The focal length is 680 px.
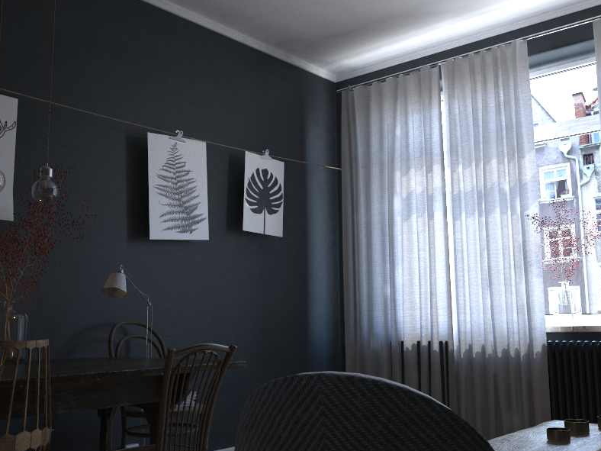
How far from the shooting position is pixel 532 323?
4271 millimetres

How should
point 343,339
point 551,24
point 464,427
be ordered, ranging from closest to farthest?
1. point 464,427
2. point 551,24
3. point 343,339

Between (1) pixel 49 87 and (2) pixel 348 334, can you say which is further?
(2) pixel 348 334

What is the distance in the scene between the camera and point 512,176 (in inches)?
175

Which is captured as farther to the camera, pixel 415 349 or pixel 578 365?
pixel 415 349

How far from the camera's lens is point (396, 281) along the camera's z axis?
5073mm

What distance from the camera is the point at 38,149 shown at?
375 cm

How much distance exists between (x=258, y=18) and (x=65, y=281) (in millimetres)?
2235

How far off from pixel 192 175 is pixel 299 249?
3.99 feet

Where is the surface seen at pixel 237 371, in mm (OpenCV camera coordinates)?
(-428, 996, 4669)

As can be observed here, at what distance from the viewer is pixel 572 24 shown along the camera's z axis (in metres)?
4.31

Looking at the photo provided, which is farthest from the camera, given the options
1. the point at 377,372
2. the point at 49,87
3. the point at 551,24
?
the point at 377,372

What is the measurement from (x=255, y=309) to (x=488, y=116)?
214cm

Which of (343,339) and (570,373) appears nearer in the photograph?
(570,373)

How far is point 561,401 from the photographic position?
4160 millimetres

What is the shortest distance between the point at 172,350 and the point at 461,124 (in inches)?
120

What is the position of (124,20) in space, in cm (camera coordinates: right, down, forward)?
(-109, -127, 426)

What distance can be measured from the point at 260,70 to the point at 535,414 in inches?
123

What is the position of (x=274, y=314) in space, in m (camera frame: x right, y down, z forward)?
(-0.19, 0.65, 5.00)

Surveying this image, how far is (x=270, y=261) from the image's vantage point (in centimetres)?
502

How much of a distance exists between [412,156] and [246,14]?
1598 mm

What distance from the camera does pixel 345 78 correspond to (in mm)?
5770

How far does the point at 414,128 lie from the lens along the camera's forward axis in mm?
5063
